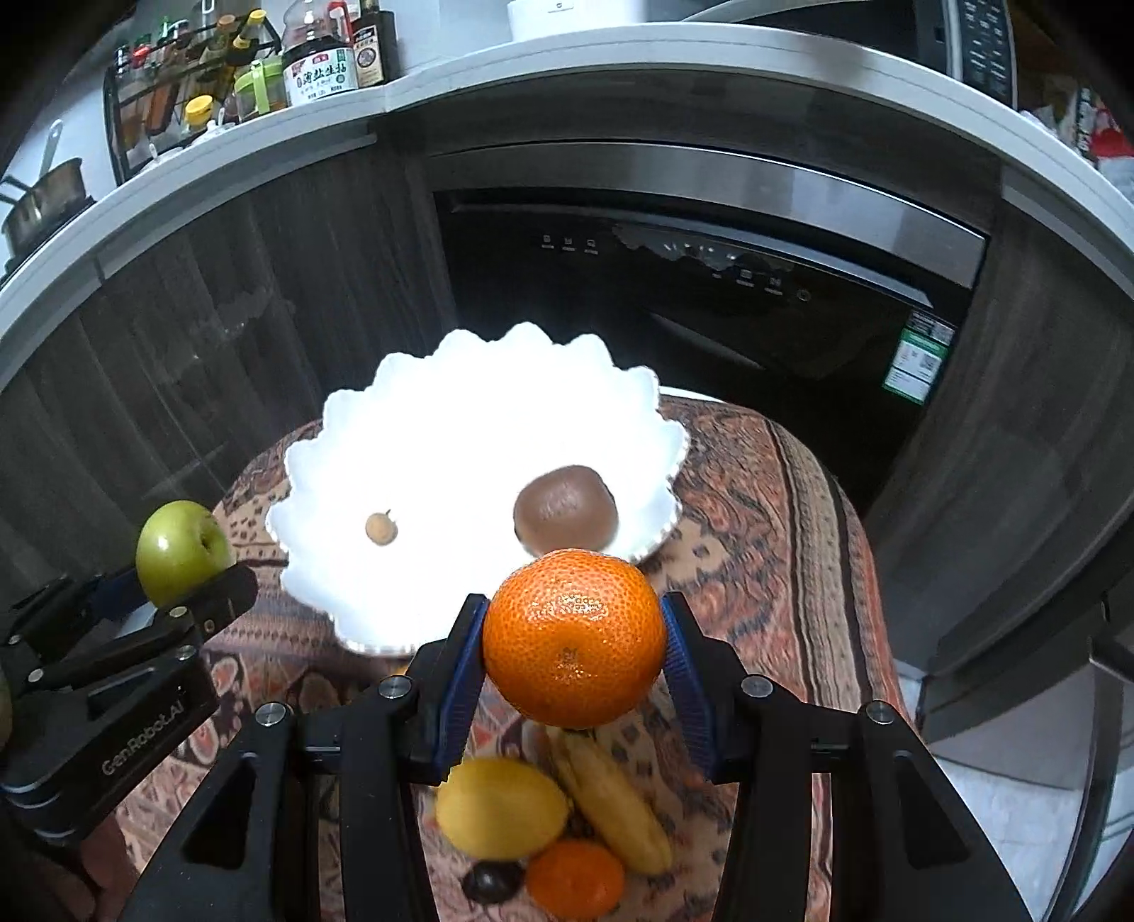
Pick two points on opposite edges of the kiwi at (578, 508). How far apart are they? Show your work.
Actual size ≈ 6.3 cm
Endpoints: (513, 515), (616, 505)
Size in the image = sqrt((616 - 513)^2 + (515 - 505)^2) = 103 px
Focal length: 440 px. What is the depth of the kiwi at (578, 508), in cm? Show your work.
Depth = focal length * actual size / size in the image = 440 * 6.3 / 103 = 26.9 cm
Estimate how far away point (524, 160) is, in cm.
35.8
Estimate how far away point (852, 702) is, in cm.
20.1
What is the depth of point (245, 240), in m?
0.308
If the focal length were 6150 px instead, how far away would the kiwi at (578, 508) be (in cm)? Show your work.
Depth = focal length * actual size / size in the image = 6150 * 6.3 / 103 = 376.2 cm
